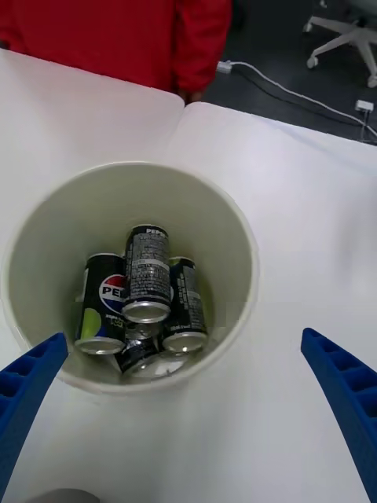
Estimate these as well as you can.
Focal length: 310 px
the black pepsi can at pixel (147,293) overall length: 0.11 meters
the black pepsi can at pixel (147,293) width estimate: 0.05 meters
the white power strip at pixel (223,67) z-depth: 2.06 meters
